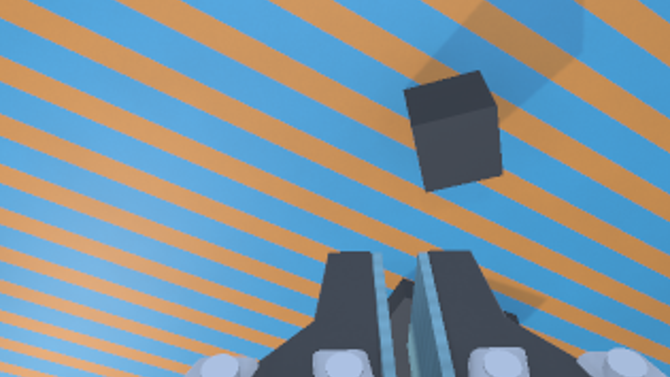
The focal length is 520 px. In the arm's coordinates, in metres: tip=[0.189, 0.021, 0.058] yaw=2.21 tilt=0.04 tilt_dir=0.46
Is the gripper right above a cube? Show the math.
Cube: pixel (456, 130)
Going straight down, the gripper lands at: (373, 109)
Gap right in the image: about 0.019 m
Gap up in the image: about 0.005 m, after correcting for the viewing angle (in raw pixels, the point is below the landing spot)
Image right, in the arm's axes = (cos(yaw), sin(yaw)) = (cos(2.21), sin(2.21)) = (-0.597, 0.803)
Image up, in the arm's axes = (-sin(yaw), cos(yaw)) = (-0.803, -0.597)
Move = gap right * image right + gap up * image up = 0.019 * (-0.597, 0.803) + 0.005 * (-0.803, -0.597) = (-0.015, 0.012) m
Target = tip + move = (0.189, 0.021) + (-0.015, 0.012) = (0.174, 0.033) m
Distance to move = sqrt((-0.015)^2 + 0.012^2) = 0.019 m
Lined up (within 0.02 m)? 0.019 < 0.02, so yes
